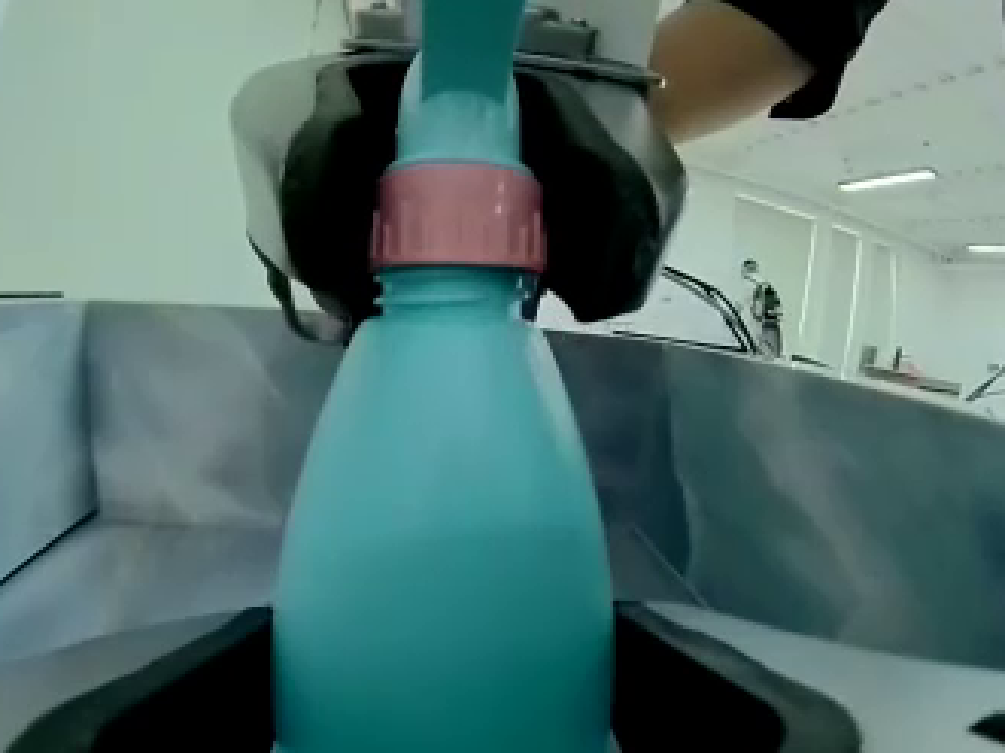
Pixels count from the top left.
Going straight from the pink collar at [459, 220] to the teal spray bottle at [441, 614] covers 46 mm.
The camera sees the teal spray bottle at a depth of 49 mm.
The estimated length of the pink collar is 21 mm.
